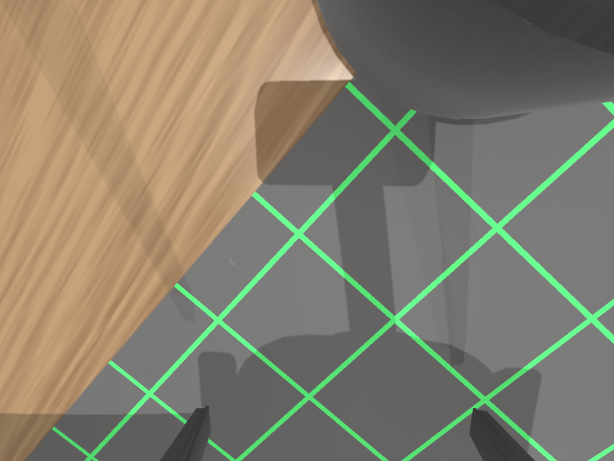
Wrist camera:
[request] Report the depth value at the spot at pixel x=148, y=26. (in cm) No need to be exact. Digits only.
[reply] 11
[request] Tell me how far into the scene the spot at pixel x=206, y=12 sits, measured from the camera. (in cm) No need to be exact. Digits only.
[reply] 11
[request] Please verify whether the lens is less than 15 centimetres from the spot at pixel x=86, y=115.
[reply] yes
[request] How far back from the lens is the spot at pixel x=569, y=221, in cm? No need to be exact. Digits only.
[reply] 11
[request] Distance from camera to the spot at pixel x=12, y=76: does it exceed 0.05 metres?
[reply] yes
